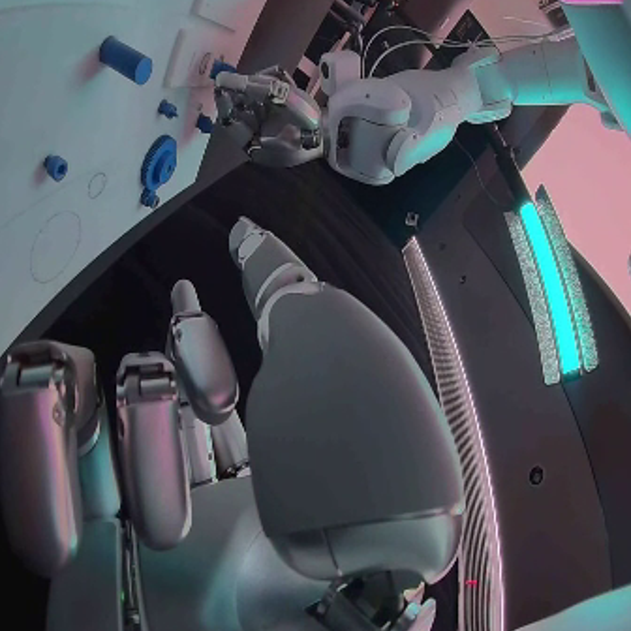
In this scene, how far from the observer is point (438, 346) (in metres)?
1.719

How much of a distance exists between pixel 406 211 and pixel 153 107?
9.989 ft

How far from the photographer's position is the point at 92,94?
10.7 cm

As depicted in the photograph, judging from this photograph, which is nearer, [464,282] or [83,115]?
[83,115]

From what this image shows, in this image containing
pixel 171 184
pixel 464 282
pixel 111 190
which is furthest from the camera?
pixel 464 282

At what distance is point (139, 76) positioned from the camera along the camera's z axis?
10.3 centimetres

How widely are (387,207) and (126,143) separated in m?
2.993

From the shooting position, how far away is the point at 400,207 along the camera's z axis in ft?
9.321

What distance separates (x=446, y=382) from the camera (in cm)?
153.0

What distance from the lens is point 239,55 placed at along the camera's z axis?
0.903 feet

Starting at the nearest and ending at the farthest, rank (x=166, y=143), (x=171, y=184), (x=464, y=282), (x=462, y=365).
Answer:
(x=166, y=143) < (x=171, y=184) < (x=462, y=365) < (x=464, y=282)

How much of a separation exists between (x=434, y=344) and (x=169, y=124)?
1865 millimetres

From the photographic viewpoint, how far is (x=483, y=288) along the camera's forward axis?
171.2 centimetres

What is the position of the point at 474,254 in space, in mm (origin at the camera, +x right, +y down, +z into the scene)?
(1350, -408, 1945)

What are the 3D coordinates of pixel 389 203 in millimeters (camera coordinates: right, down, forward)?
(887, -1027, 2837)

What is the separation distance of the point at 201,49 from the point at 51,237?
21.3 cm

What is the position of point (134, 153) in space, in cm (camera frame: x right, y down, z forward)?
(-18.0, -14.1, 19.7)

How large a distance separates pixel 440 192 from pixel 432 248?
72.5 centimetres

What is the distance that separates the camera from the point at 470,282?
6.053 ft

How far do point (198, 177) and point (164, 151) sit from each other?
0.650 ft

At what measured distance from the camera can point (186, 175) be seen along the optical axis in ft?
1.177

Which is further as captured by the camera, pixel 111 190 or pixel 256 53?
pixel 256 53

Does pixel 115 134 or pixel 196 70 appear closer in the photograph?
pixel 115 134
